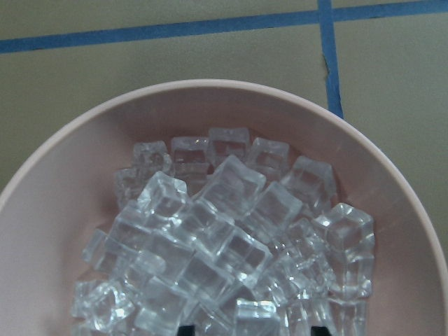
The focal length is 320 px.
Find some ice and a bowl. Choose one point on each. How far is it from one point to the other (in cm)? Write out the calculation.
Ice: pixel (268, 154), depth ~ 17.5 cm
Bowl: pixel (58, 197), depth ~ 16.1 cm
Offset across the image ~ 10.9 cm
Depth offset = 17.5 - 16.1 = 1.4 cm
Distance = sqrt(offset across the image**2 + depth offset**2) = sqrt(10.9**2 + 1.4**2) = 11.0 cm
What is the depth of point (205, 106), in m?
0.154
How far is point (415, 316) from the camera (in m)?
0.148
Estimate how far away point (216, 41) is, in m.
0.237
